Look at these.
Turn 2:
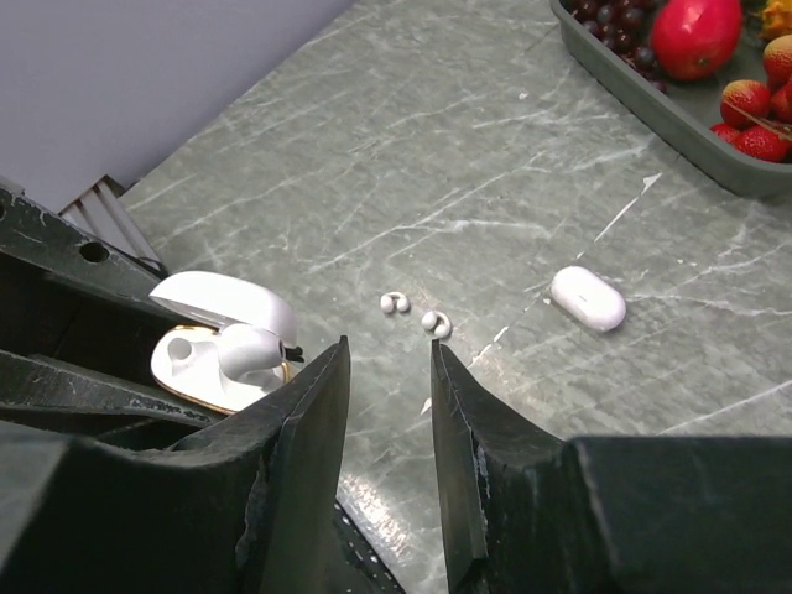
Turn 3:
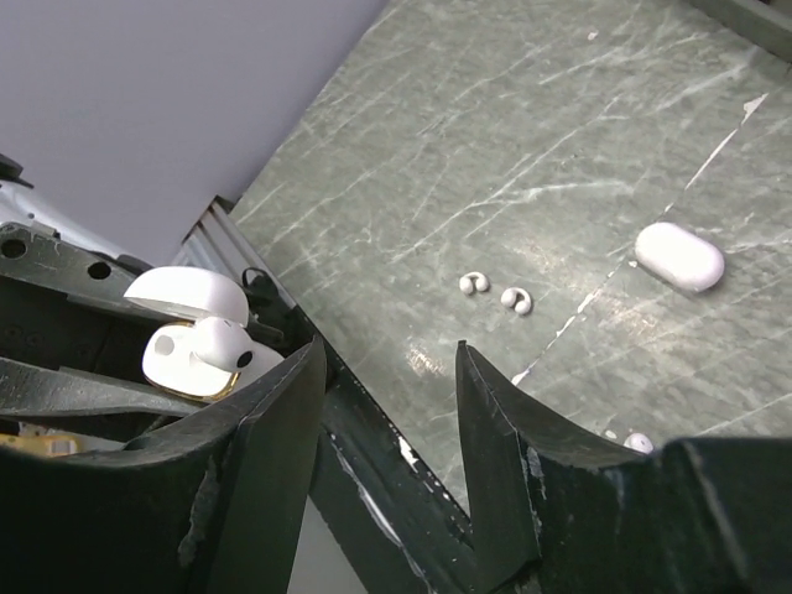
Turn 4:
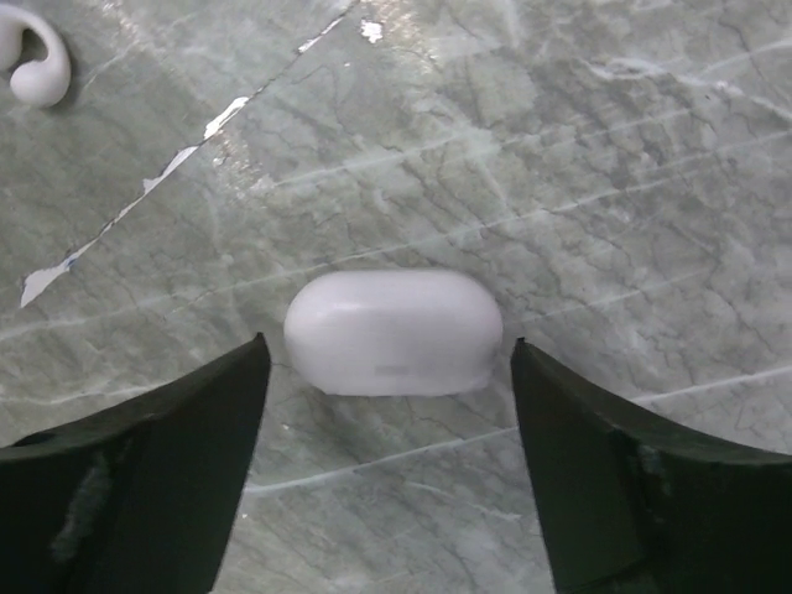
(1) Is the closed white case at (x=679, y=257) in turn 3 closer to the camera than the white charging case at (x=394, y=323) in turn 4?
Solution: no
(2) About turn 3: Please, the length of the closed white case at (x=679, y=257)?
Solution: 6.6cm
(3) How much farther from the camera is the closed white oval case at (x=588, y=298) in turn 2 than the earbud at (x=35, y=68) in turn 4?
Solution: 27.0cm
